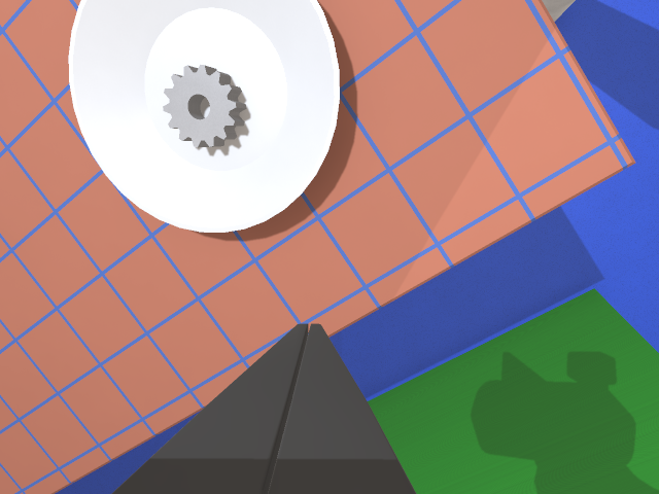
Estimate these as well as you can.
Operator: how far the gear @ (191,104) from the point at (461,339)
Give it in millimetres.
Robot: That's roughly 789 millimetres.
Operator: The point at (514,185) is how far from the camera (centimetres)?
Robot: The depth is 24.4 centimetres.
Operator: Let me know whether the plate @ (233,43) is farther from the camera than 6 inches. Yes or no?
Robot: Yes
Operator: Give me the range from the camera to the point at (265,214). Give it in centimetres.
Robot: Estimated at 26.3 centimetres.
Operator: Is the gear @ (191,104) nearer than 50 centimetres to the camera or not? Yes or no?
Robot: Yes
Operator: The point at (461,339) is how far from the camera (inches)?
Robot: Estimated at 35.7 inches.
